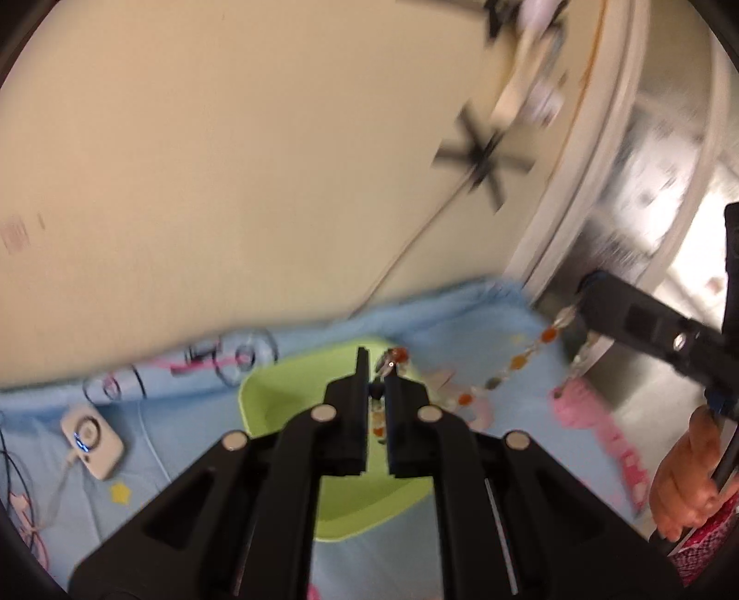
i need the depth for point (381, 491)
Answer in millimetres.

227 mm

Of point (320, 380) and point (142, 190), is the latter farther from the camera?

no

How much distance separates the camera from point (364, 534), in millimetres?

190 mm

Which one is closer to the lens, point (499, 371) or point (212, 158), in this image?

point (212, 158)

what is distance of point (296, 249) to the camera
Answer in millimetres.

262 mm

Give me the direct distance from point (296, 249) to point (381, 491). Answer in millimetres.

248 mm

